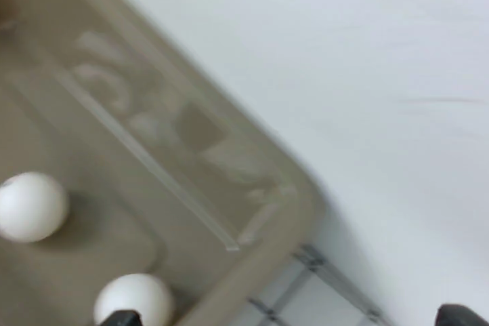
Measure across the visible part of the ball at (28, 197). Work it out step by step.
Actual span ≈ 4.0 cm
Edge pixels: (28, 172), (28, 242)
Span in pixels = 242 - 172 = 70 px
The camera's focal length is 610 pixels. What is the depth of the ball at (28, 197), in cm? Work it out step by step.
Distance = focal length × actual span / span in pixels = 610 × 4.0 / 70 = 34.9 cm
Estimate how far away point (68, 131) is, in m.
0.396
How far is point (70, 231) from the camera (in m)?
0.374
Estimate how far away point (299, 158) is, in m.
0.297
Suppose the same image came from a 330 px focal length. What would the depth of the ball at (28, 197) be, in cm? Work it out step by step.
Distance = focal length × actual span / span in pixels = 330 × 4.0 / 70 = 18.9 cm
